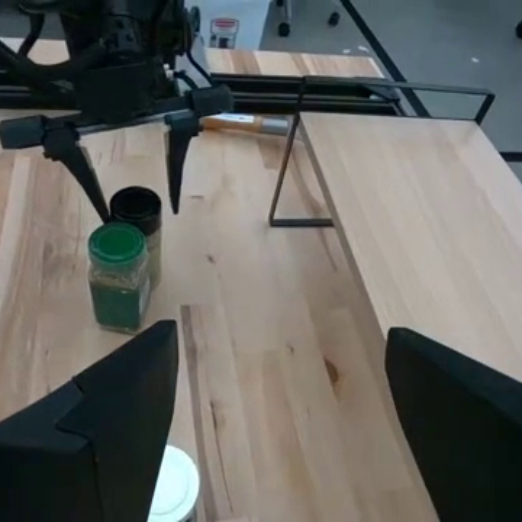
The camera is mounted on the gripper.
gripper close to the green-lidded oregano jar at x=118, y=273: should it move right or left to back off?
right
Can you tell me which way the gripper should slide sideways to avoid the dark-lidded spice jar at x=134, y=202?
right
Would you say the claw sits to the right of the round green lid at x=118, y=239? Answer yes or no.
Yes
